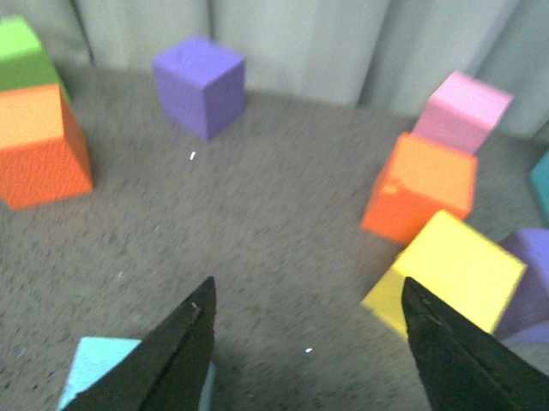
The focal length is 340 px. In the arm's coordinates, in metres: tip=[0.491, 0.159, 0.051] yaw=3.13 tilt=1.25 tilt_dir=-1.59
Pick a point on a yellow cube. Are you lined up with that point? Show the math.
Yellow cube: at (464, 267)
Going straight down, the gripper lands at: (276, 403)
Offset right in the image ≈ 0.110 m
Offset up in the image ≈ 0.061 m
Image right, in the arm's axes = (cos(yaw), sin(yaw)) = (cos(3.13), sin(3.13)) = (-1.000, 0.012)
Image up, in the arm's axes = (-sin(yaw), cos(yaw)) = (-0.012, -1.000)
Move = offset right × image right + offset up × image up = 0.110 × (-1.000, 0.012) + 0.061 × (-0.012, -1.000) = (-0.111, -0.060) m
Target = tip + move = (0.491, 0.159) + (-0.111, -0.060) = (0.380, 0.099) m
Distance to move = √((-0.111)² + (-0.060)²) = 0.126 m
Lined up (within 0.02 m)? 0.126 ≥ 0.02, so no
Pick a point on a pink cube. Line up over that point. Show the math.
Pink cube: at (466, 107)
Going straight down, the gripper lands at: (276, 403)
Offset right in the image ≈ 0.172 m
Offset up in the image ≈ 0.233 m
Image right, in the arm's axes = (cos(yaw), sin(yaw)) = (cos(3.13), sin(3.13)) = (-1.000, 0.012)
Image up, in the arm's axes = (-sin(yaw), cos(yaw)) = (-0.012, -1.000)
Move = offset right × image right + offset up × image up = 0.172 × (-1.000, 0.012) + 0.233 × (-0.012, -1.000) = (-0.175, -0.231) m
Target = tip + move = (0.491, 0.159) + (-0.175, -0.231) = (0.316, -0.072) m
Distance to move = √((-0.175)² + (-0.231)²) = 0.290 m
Lined up to begin with (within 0.02 m)? 0.290 ≥ 0.02, so no
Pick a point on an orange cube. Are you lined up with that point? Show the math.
Orange cube: at (45, 162)
Going straight down, the gripper lands at: (276, 403)
Offset right in the image ≈ -0.180 m
Offset up in the image ≈ 0.146 m
Image right, in the arm's axes = (cos(yaw), sin(yaw)) = (cos(3.13), sin(3.13)) = (-1.000, 0.012)
Image up, in the arm's axes = (-sin(yaw), cos(yaw)) = (-0.012, -1.000)
Move = offset right × image right + offset up × image up = -0.180 × (-1.000, 0.012) + 0.146 × (-0.012, -1.000) = (0.178, -0.148) m
Target = tip + move = (0.491, 0.159) + (0.178, -0.148) = (0.669, 0.011) m
Distance to move = √(0.178² + (-0.148)²) = 0.231 m
Lined up (within 0.02 m)? 0.231 ≥ 0.02, so no
